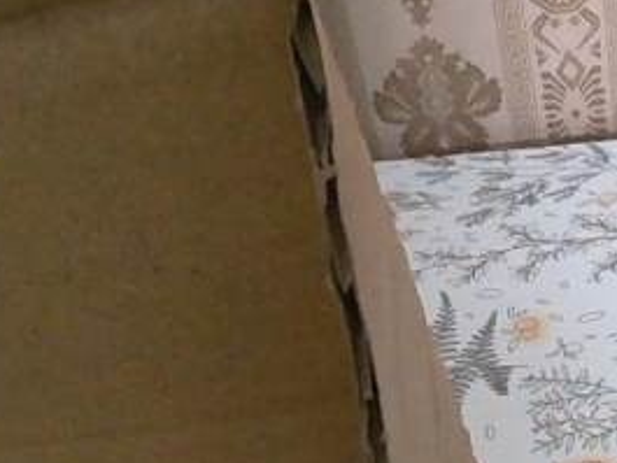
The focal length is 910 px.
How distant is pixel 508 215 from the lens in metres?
0.409

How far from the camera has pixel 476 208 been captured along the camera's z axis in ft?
1.387

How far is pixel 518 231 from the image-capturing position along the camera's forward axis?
0.396 m

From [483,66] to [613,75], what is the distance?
2.59 inches

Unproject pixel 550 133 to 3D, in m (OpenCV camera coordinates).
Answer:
(0.128, -0.051, 0.470)

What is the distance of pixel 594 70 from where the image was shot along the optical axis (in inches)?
17.55

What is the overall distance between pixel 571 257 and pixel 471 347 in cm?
6.7

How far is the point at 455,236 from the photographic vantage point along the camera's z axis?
40.7 cm

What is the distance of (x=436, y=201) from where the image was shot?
0.437 metres

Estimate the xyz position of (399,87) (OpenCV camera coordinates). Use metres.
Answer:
(0.049, -0.076, 0.482)

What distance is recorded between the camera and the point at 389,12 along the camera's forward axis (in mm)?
461

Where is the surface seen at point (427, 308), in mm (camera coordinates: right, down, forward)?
(48, 31, 366)

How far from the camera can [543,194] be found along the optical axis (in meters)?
0.417

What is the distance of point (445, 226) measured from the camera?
1.362 ft
